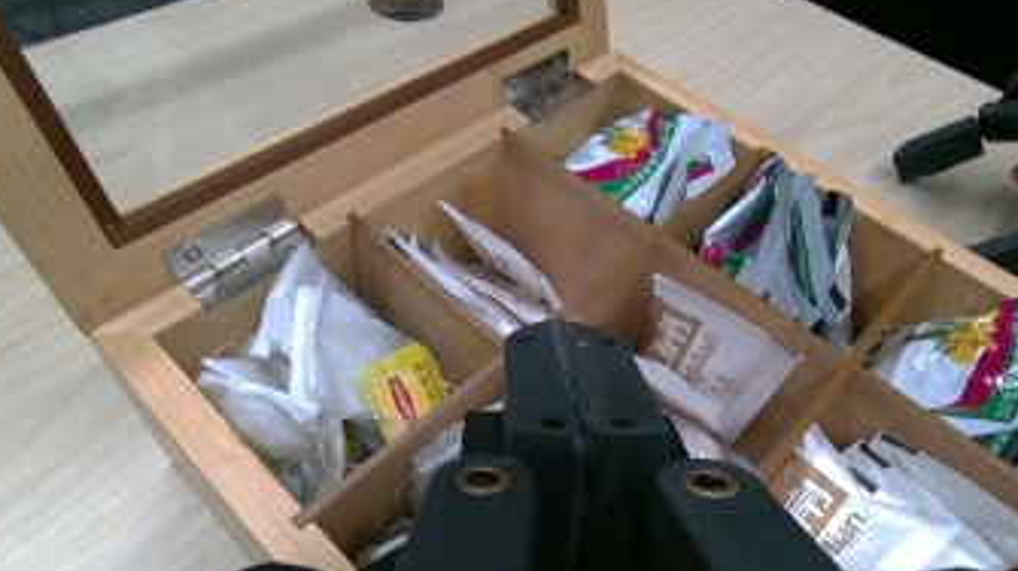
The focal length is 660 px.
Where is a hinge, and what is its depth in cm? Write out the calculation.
Location: (238, 250)
Edges: (182, 283), (295, 224)
Size in pixels = √((295 - 182)² + (283 - 224)²) = 127 px
Real size ≈ 3.7 cm
Depth = focal length · real size / size in pixels = 660 · 3.7 / 127 = 19.2 cm
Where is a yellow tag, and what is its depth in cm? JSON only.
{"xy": [402, 387], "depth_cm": 18.8}
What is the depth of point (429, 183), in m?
0.23
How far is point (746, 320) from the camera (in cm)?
20.5
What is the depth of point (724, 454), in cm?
20.9
